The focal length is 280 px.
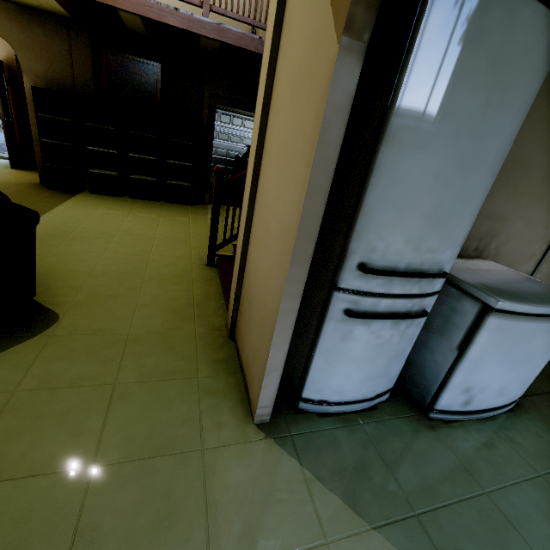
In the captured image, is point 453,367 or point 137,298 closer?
point 453,367

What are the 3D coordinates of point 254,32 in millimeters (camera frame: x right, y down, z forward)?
(-395, -4745, 5375)

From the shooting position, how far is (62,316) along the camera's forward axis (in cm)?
217

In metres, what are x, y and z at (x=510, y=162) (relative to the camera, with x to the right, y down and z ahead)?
(1.86, -0.89, 2.18)

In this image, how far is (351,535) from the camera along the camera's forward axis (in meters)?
1.24

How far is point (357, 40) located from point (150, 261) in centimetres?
305

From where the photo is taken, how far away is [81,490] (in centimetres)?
120

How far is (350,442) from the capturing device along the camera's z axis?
1.65 meters

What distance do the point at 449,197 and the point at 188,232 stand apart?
13.0 ft

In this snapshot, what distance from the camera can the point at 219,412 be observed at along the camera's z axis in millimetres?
1667

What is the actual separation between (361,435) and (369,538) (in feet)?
1.70

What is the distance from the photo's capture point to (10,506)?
3.65 ft

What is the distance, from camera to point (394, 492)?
1.44 m

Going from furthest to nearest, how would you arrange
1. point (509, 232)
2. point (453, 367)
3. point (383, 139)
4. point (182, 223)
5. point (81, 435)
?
point (182, 223) > point (509, 232) > point (453, 367) > point (81, 435) > point (383, 139)

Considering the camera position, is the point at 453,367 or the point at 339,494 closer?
the point at 339,494

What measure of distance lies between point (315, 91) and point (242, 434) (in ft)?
5.66

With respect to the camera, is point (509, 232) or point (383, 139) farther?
point (509, 232)

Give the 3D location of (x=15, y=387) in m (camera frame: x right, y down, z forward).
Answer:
(-1.49, 0.64, 1.57)

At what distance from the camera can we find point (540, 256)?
283 centimetres

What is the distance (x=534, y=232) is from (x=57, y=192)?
7121 millimetres

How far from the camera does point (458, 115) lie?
1122 mm

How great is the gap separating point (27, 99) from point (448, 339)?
7321 millimetres

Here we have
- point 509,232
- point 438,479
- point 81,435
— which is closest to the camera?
point 81,435
